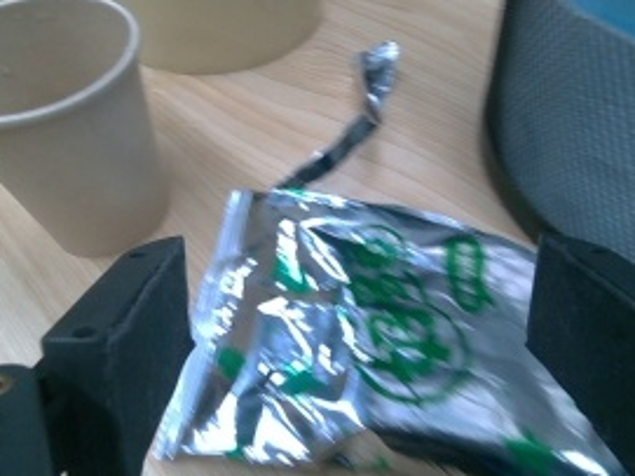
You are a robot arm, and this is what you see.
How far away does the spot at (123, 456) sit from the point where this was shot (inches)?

It's 2.7 in away.

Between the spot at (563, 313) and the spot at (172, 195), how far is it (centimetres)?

It comes to 18.3 cm.

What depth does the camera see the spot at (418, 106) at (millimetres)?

About 268 mm from the camera.

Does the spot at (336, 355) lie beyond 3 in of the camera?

yes

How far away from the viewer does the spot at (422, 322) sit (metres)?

Close to 0.173 m.

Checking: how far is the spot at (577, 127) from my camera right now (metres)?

Maybe 0.180 m.

